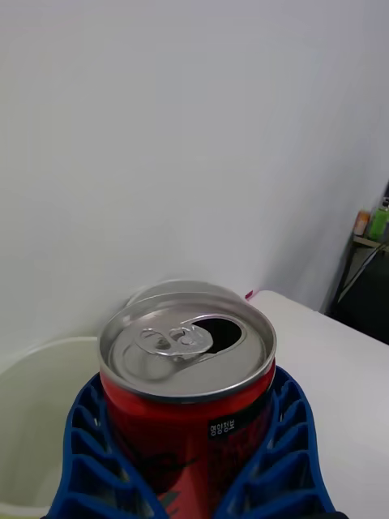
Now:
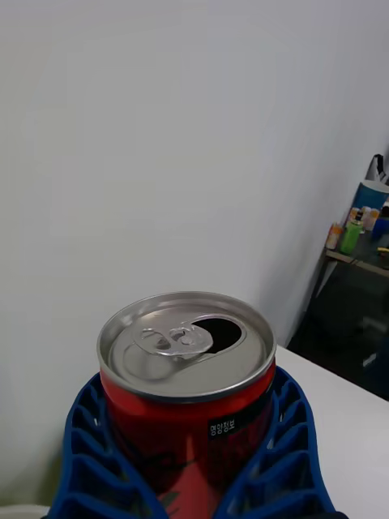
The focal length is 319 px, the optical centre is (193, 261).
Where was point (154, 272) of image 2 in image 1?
[183, 204]
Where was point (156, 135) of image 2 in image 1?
[184, 100]
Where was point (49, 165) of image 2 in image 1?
[119, 111]
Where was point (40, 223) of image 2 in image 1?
[113, 147]
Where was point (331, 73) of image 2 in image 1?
[338, 60]
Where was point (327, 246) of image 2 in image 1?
[354, 232]
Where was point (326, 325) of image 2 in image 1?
[356, 314]
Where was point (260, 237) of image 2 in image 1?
[275, 200]
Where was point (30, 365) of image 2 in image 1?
[101, 245]
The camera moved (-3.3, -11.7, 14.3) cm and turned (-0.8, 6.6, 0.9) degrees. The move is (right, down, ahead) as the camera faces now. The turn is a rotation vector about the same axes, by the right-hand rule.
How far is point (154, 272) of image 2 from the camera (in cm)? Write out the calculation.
Match in image 1: (183, 204)
Lens distortion: small
Without the rotation = (183, 204) rotated by (0.8, -6.6, -0.9) degrees = (145, 199)
Disparity in y = 199 - 272 = -73 px
Pixels from centre = 199 - 261 = -62 px
Depth = (focal length · move down - pixels from centre · move ahead) / disparity = (319 · (-11.7) - (-62) · 14.3) / (-73) = (-3732.3 - (-886.6)) / (-73) = -2845.7 / (-73) = 39.0 cm
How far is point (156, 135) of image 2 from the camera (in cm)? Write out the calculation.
Match in image 1: (184, 100)
Lens distortion: small
Without the rotation = (184, 100) rotated by (0.8, -6.6, -0.9) degrees = (144, 93)
Disparity in y = 93 - 135 = -42 px
Pixels from centre = 93 - 261 = -168 px
Depth = (focal length · move down - pixels from centre · move ahead) / disparity = (319 · (-11.7) - (-168) · 14.3) / (-42) = (-3732.3 - (-2402.4)) / (-42) = -1329.9 / (-42) = 31.7 cm
